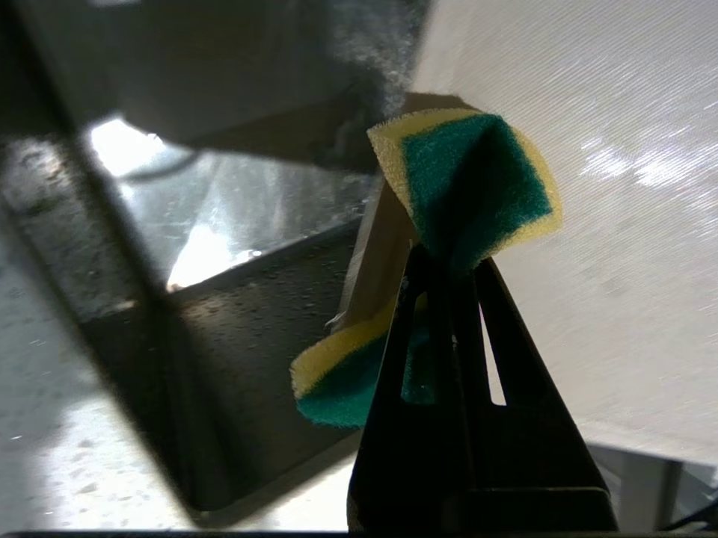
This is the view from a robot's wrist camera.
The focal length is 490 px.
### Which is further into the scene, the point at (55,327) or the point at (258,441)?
the point at (258,441)

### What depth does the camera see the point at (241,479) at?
244 mm

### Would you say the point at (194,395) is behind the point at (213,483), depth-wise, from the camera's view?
yes

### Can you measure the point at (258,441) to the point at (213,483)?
29 mm

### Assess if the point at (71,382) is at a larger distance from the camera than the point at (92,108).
no

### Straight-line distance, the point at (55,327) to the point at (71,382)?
21 mm

